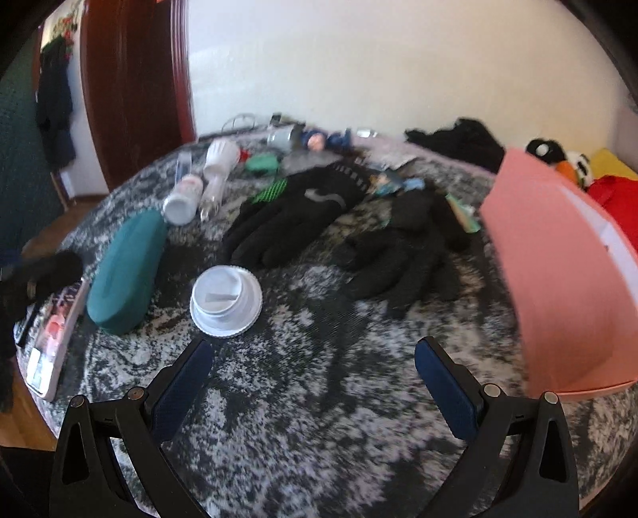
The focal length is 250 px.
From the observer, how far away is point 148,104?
963 mm

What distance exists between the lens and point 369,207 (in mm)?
318

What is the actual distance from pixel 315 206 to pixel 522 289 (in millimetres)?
254

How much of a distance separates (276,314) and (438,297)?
14.9cm

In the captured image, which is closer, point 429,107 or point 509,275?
point 509,275

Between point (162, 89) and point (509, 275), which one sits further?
point (162, 89)

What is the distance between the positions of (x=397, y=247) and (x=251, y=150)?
1.300 feet

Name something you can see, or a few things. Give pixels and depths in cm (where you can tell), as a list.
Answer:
- teal case (127, 271): 18.3 cm
- pink bin (558, 279)

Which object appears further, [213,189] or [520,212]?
[213,189]

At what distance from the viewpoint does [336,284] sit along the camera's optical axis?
0.725 feet

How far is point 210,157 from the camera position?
342mm

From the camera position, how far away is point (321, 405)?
14.7 cm

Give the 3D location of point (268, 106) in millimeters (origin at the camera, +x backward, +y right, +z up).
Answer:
(-690, -153, 558)

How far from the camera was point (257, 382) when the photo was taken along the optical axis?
15.8 cm

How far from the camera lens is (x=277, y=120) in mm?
697

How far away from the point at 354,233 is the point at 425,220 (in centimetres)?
8.5

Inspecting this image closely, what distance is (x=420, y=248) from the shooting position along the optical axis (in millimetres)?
217

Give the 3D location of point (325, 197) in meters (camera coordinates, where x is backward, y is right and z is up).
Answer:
(-0.280, 0.013, 0.086)
